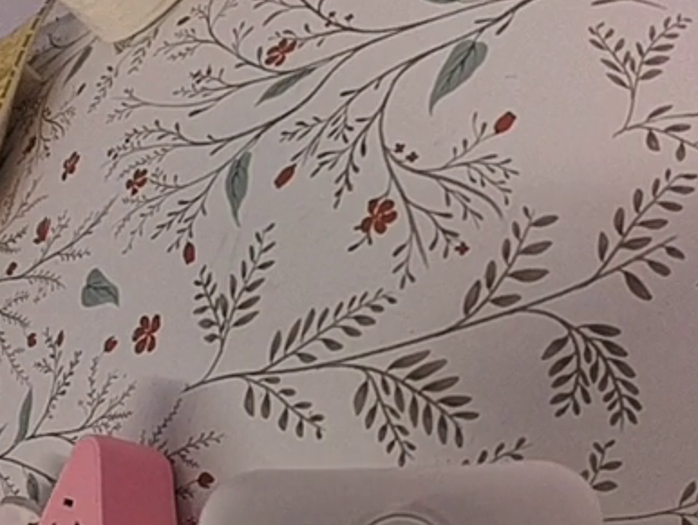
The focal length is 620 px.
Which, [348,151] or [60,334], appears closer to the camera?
[348,151]

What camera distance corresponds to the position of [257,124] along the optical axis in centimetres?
24.9

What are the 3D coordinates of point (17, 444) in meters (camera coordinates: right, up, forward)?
(-0.164, -0.085, 0.264)

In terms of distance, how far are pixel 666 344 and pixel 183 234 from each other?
0.18 m

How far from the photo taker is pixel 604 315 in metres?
0.15

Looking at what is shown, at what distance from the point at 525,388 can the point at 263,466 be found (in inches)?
3.43

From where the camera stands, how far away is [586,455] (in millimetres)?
141

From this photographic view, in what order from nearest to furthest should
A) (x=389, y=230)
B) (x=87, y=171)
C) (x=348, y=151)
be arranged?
1. (x=389, y=230)
2. (x=348, y=151)
3. (x=87, y=171)

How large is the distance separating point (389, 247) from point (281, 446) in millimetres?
71

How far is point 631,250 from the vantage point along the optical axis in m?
0.15

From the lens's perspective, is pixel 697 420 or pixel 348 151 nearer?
pixel 697 420

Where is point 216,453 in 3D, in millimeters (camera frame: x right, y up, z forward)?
(-46, -64, 200)

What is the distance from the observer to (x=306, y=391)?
19.0 centimetres

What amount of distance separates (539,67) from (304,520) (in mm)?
166

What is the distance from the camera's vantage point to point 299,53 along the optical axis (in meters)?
0.25

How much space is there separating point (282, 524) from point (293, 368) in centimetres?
12.1

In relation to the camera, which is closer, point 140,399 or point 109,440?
point 109,440

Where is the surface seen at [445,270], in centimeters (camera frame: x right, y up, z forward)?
(2.9, -0.2, 18.1)

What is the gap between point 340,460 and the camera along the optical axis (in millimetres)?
175

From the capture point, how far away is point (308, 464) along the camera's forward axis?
0.593 feet

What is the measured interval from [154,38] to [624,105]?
10.36 inches

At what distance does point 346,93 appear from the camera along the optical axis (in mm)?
230

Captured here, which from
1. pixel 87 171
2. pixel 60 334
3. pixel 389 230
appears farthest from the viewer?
pixel 87 171
